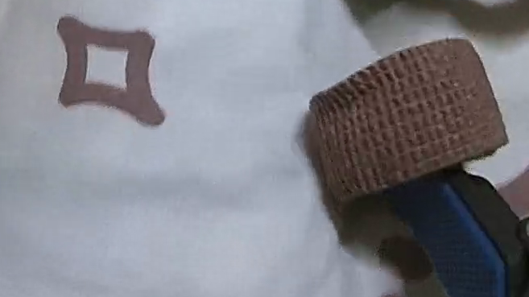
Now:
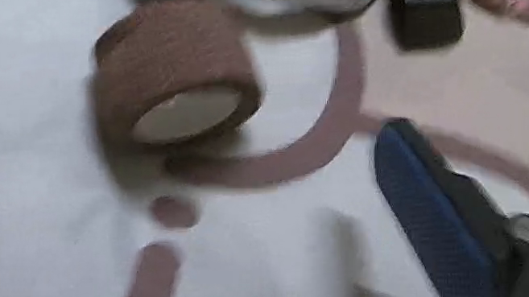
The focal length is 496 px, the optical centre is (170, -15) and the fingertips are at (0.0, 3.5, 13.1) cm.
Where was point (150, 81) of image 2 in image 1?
[422, 150]
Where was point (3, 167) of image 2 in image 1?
[211, 231]
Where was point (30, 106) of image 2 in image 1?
[241, 145]
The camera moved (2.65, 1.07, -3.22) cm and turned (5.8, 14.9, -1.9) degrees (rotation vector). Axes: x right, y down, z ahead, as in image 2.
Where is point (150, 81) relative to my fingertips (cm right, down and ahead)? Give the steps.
In image 1: (422, 150)
Lens distortion: too large to triangulate
Depth by eye ≈ 11.4 cm
Right of the camera = (x - centre x) * depth / focal length = (150 - 170) * 11.4 / 496 = -0.5 cm
Down from the camera = (y - centre y) * depth / focal length = (81 - (-15)) * 11.4 / 496 = 2.2 cm
Offset = (right, down, depth) - fingertips = (-0.5, 2.2, 11.4) - (0.0, 3.5, 13.1) = (-0.5, -1.3, -1.7) cm
Between the fingers? maybe
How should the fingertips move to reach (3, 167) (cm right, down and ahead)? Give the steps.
In image 1: (211, 231)
Lens distortion: large, but it mostly cancels out here
With the camera's turn undone = (211, 231) rotated by (-5.8, -14.9, 1.9) degrees = (70, 301)
Disparity in y = 301 - 167 = 134 px
Pixels from centre = 301 - (-15) = 316 px
Depth = (focal length * move down - pixels from centre * move ahead) / disparity = (496 * 1.07 - 316 * (-3.22)) / 134 = (530.72 - (-1017.52)) / 134 = 1548.24 / 134 = 11.6 cm
Right of the camera ≈ -4.3 cm
Down from the camera ≈ 4.7 cm
Offset = (right, down, depth) - fingertips = (-4.3, 4.7, 11.6) - (0.0, 3.5, 13.1) = (-4.3, 1.2, -1.5) cm
Between the fingers? maybe
